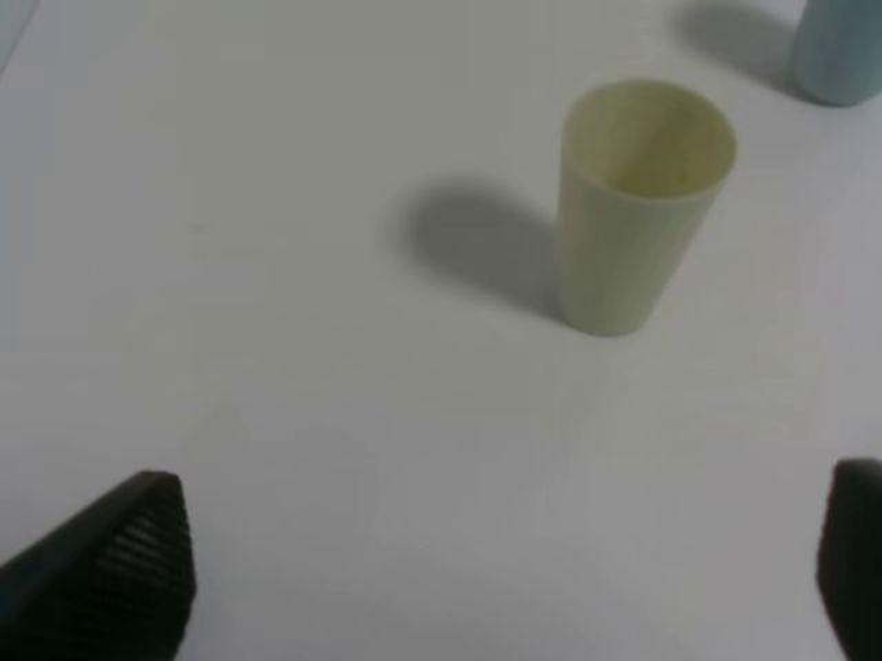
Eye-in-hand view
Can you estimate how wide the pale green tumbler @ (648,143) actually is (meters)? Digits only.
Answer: 0.054
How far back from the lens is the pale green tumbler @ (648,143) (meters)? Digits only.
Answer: 0.338
